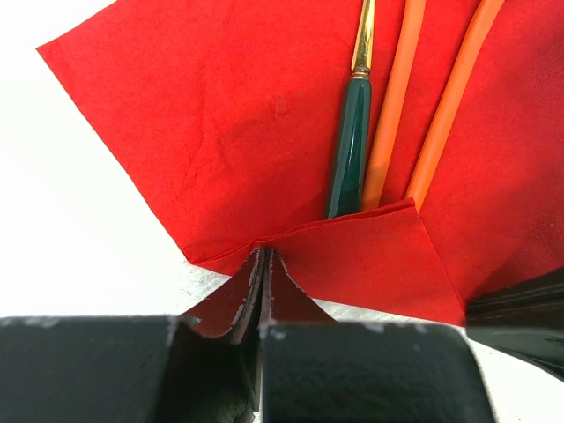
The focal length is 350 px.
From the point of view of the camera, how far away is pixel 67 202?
0.141m

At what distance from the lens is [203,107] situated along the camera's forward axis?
136 mm

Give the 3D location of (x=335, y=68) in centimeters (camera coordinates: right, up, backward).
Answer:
(2.2, 5.9, -13.9)

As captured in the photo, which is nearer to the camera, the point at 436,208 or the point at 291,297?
the point at 291,297

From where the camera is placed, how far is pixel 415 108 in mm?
145

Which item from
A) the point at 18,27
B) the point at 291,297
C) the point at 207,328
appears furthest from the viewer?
the point at 18,27

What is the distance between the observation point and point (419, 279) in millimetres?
148

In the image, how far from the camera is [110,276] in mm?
148

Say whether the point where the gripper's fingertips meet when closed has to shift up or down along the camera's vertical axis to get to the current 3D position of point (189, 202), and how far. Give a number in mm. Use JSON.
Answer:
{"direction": "up", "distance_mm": 23}

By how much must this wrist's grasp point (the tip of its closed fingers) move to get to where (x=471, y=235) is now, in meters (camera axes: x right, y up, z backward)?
(0.093, 0.008, -0.009)

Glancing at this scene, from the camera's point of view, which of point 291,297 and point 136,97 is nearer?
point 291,297

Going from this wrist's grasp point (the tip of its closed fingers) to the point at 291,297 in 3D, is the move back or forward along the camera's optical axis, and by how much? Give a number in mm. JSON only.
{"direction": "back", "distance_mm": 58}

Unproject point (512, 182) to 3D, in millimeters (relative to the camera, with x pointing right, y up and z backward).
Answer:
(104, 15, -154)

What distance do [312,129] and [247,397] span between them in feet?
0.345

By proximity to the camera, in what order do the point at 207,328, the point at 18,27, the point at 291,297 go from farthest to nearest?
1. the point at 18,27
2. the point at 291,297
3. the point at 207,328

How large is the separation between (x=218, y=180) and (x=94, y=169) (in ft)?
0.164

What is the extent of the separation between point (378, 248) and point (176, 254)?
0.279 feet

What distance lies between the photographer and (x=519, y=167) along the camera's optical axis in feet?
0.503

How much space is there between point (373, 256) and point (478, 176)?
60mm

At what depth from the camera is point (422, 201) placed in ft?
0.497

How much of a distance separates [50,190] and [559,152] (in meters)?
0.219

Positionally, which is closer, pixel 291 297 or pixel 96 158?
pixel 291 297

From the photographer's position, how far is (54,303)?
0.149 metres

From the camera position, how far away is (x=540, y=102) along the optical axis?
149 mm

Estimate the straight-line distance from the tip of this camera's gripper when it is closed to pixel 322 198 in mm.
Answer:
34

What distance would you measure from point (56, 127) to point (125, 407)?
139 mm

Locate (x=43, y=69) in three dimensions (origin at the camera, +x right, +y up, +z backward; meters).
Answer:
(-0.090, 0.056, -0.130)
